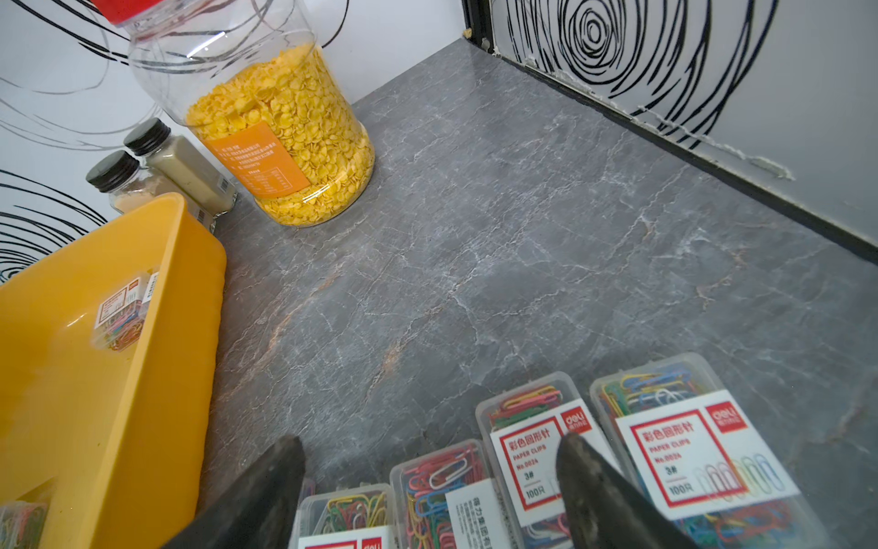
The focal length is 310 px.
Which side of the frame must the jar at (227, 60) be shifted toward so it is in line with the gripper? right
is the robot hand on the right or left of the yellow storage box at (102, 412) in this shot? right
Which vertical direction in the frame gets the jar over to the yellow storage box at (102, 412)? down
